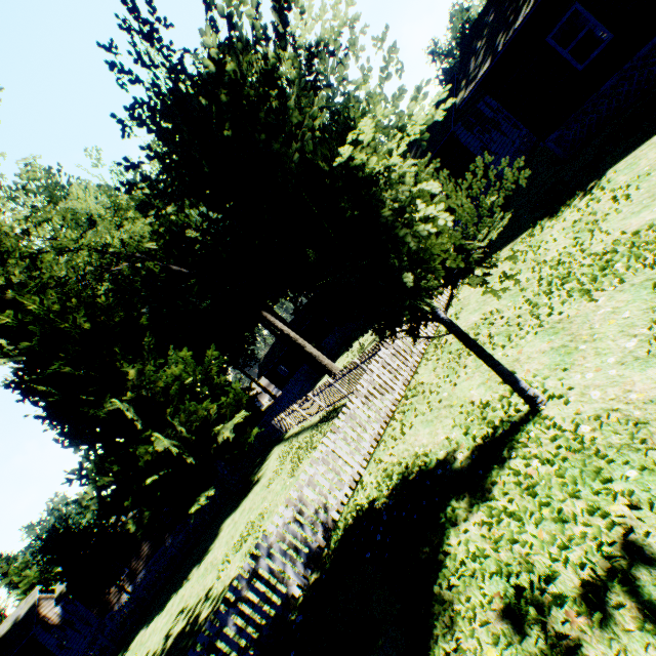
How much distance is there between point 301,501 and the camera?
280 inches

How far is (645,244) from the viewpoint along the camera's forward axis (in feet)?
17.2

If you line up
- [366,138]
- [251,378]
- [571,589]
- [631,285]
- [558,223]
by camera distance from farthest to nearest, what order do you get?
[251,378] > [558,223] > [631,285] > [571,589] > [366,138]

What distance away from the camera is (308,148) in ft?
9.14

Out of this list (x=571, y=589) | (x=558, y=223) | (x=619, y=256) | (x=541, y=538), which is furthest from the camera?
(x=558, y=223)

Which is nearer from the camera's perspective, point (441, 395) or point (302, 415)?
point (441, 395)

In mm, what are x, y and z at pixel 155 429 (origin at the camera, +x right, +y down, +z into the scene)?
(-9281, 5480, 17625)

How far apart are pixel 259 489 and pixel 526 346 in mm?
15220

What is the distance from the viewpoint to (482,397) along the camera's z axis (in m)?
6.10

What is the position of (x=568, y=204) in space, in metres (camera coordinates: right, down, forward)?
(6.66, -3.42, 9.09)

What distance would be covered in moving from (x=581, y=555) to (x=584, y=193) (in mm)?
9373

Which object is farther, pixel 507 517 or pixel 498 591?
pixel 507 517

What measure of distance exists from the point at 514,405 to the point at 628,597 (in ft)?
8.89

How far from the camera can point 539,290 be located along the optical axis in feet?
22.9

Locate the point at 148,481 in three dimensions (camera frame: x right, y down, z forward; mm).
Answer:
(-8419, 7172, 15352)

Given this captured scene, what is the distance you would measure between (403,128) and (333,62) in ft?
4.47

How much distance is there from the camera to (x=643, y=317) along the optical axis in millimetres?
4320

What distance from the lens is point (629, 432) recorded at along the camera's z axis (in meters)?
3.42

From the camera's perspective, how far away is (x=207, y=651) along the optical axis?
5.58 m

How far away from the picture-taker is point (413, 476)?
6.15 m

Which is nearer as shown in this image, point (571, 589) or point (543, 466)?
point (571, 589)

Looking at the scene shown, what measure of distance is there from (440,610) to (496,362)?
10.2ft

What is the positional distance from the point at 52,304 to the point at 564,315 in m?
21.6
